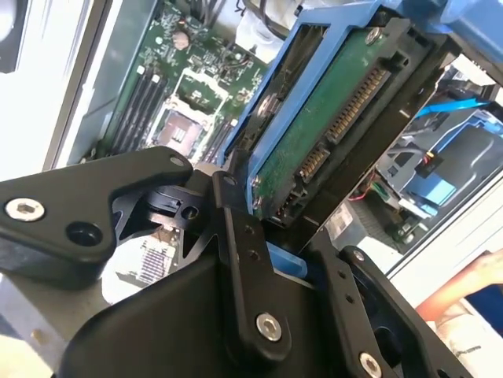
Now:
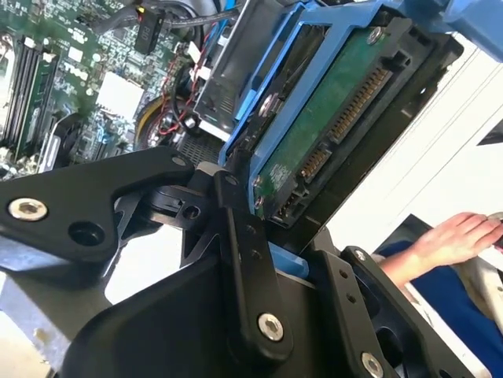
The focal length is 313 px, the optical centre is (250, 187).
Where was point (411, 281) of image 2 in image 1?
[466, 297]
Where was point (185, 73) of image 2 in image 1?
hidden
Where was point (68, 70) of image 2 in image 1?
hidden
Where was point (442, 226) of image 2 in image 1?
[500, 253]
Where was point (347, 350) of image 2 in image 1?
on the gripper
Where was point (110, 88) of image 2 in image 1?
hidden
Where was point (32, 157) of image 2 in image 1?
hidden
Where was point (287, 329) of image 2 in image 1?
on the gripper
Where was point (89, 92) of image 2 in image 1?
hidden
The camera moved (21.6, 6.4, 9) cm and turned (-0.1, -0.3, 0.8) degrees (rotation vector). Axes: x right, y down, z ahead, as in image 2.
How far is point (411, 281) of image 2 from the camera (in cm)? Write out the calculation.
Same point in image 1: (466, 297)
Lens distortion: small
With the camera's turn undone = (466, 297) rotated by (0.1, 0.3, -0.8) degrees = (470, 294)
Parallax in x = 470 - 411 = 59 px
Pixels from centre = 470 - 250 = 220 px
Depth = (focal length * move right - pixels from centre * move ahead) / parallax = (313 * 21.6 - 220 * 9) / 59 = (6760.8 - 1980) / 59 = 4780.8 / 59 = 81.0 cm
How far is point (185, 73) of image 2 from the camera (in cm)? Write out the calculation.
Same point in image 1: hidden, so can't triangulate
Depth by eye ~ 34.8 cm
